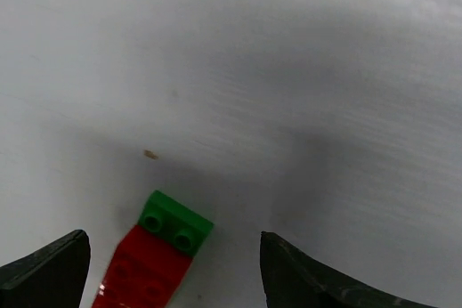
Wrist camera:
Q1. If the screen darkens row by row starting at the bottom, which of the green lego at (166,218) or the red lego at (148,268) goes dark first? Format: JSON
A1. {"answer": "the red lego"}

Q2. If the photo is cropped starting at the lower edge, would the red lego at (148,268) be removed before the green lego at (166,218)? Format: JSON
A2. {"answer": "yes"}

